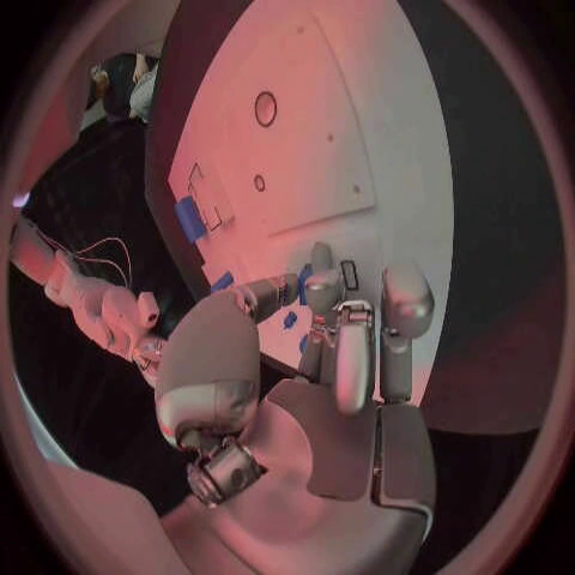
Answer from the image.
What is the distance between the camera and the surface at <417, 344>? It's roughly 0.124 m from the lens.
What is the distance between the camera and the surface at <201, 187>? It's roughly 0.174 m from the lens.
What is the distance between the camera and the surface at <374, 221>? It's roughly 0.099 m from the lens.
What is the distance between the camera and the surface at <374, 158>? It's roughly 0.079 m from the lens.
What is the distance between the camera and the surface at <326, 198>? It's roughly 0.109 m from the lens.
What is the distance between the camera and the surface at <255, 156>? It's roughly 0.124 m from the lens.
